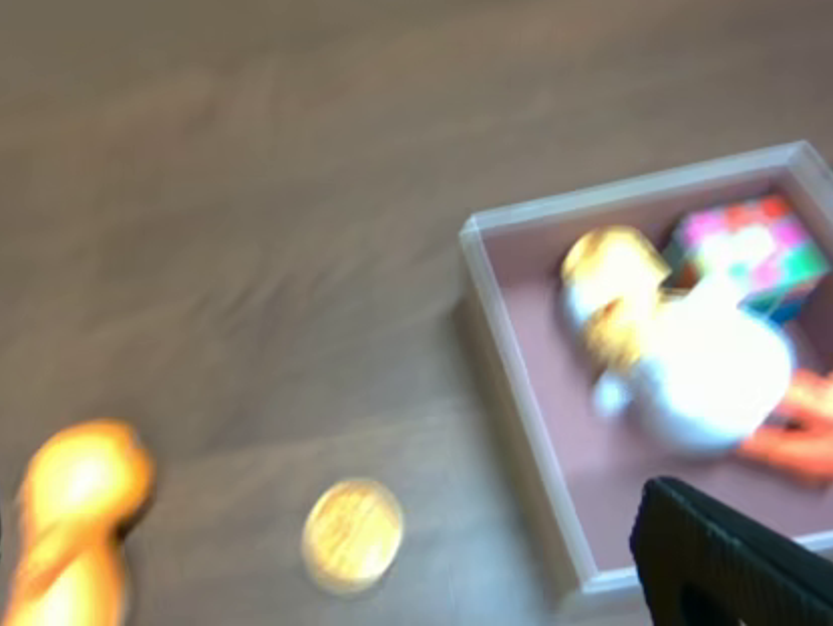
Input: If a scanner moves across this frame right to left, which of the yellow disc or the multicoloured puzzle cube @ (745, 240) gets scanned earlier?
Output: the multicoloured puzzle cube
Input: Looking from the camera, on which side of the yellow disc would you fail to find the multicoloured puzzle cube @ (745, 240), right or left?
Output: left
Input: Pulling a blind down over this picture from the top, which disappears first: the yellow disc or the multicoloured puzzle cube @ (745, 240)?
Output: the multicoloured puzzle cube
